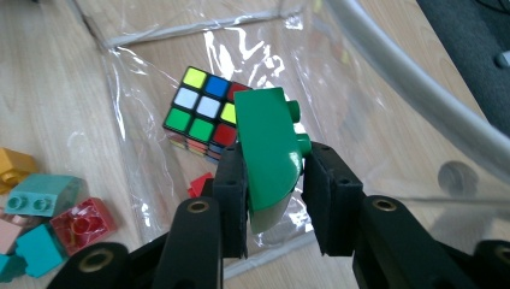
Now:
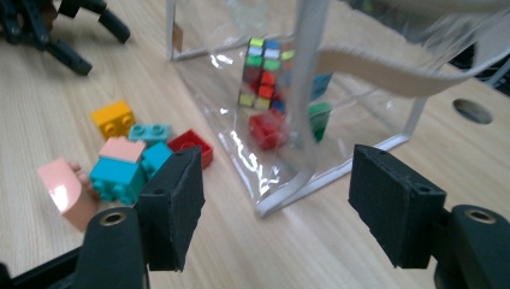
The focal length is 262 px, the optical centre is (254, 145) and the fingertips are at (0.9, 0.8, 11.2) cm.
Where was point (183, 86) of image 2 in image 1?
[107, 98]
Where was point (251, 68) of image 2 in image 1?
[172, 133]
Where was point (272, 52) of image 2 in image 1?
[211, 103]
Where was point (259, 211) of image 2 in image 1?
out of view
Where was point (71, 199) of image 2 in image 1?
out of view
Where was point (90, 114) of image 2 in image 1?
out of view
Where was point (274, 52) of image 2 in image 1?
[214, 104]
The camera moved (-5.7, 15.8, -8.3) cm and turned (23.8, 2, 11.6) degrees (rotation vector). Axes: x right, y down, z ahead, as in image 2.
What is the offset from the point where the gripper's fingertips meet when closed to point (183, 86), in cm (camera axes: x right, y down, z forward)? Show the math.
In image 1: (107, 98)
Lens distortion: small
Corrected for the turn = (107, 98) rotated by (-23.8, -2, -11.6) degrees = (94, 242)
Parallax in y = 242 − 86 = 156 px
Pixels from centre = 242 − 145 = 97 px
Depth = (focal length × move down − pixels from centre × move ahead) / parallax = (262 × 15.8 − 97 × (-8.3)) / 156 = (4139.6 − (-805.1)) / 156 = 4944.7 / 156 = 31.7 cm
Right of the camera = (x − centre x) × depth / focal length = (183 − 254) × 31.7 / 262 = -8.6 cm
Down from the camera = (y − centre y) × depth / focal length = (86 − 145) × 31.7 / 262 = -7.1 cm
Offset = (right, down, depth) − fingertips = (-8.6, -7.1, 31.7) − (0.9, 0.8, 11.2) = (-9.5, -7.9, 20.5) cm
Between the fingers? no
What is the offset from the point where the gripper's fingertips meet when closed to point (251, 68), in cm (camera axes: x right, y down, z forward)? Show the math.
In image 1: (172, 133)
Lens distortion: small
Corrected for the turn = (172, 133) rotated by (-23.8, -2, -11.6) degrees = (165, 267)
Parallax in y = 267 − 68 = 199 px
Pixels from centre = 267 − 145 = 122 px
Depth = (focal length × move down − pixels from centre × move ahead) / parallax = (262 × 15.8 − 122 × (-8.3)) / 199 = (4139.6 − (-1012.6)) / 199 = 5152.2 / 199 = 25.9 cm
Right of the camera = (x − centre x) × depth / focal length = (251 − 254) × 25.9 / 262 = -0.3 cm
Down from the camera = (y − centre y) × depth / focal length = (68 − 145) × 25.9 / 262 = -7.6 cm
Offset = (right, down, depth) − fingertips = (-0.3, -7.6, 25.9) − (0.9, 0.8, 11.2) = (-1.2, -8.4, 14.7) cm
Between the fingers? no
